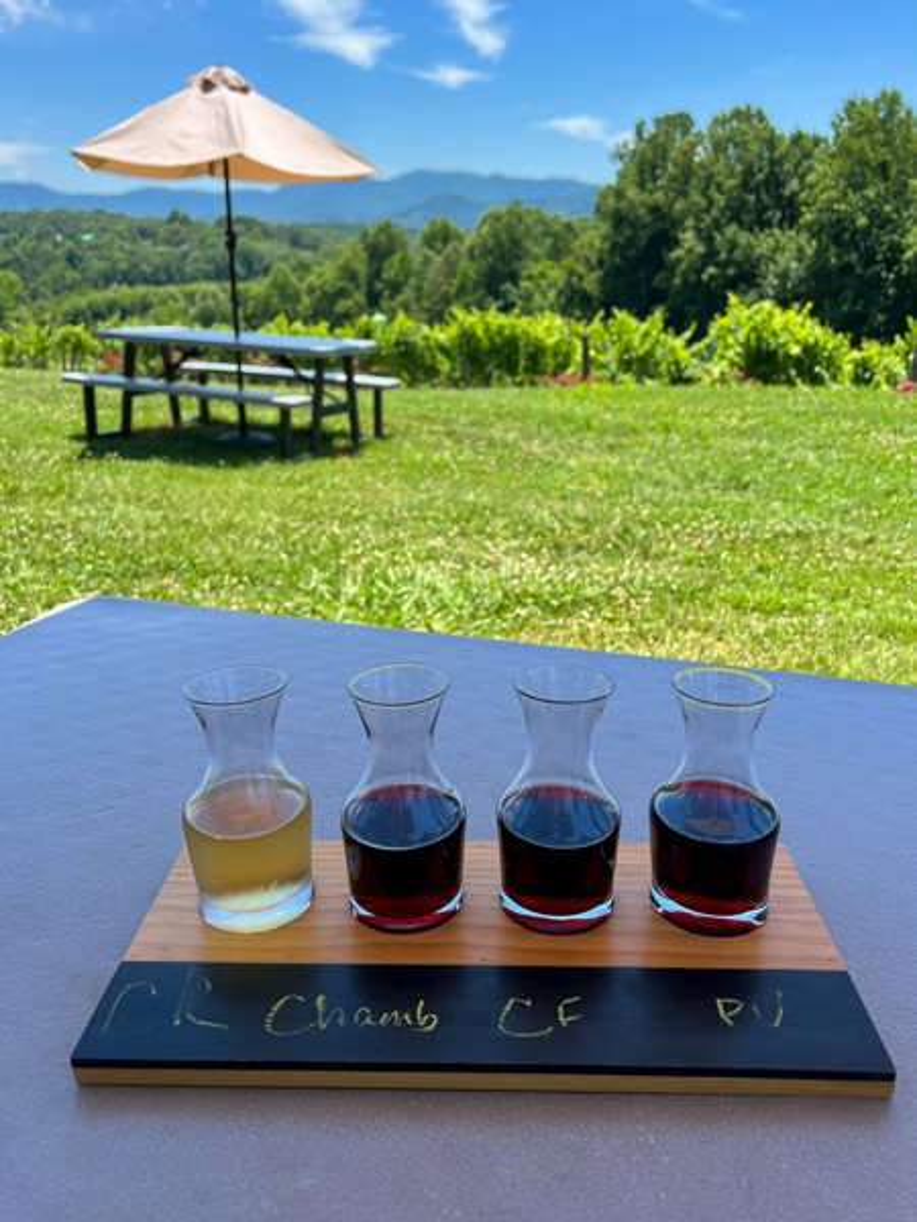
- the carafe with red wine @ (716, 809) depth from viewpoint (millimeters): 717
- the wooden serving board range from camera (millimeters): 673
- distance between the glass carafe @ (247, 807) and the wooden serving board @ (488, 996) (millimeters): 148
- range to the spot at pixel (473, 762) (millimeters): 935
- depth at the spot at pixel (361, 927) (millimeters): 717
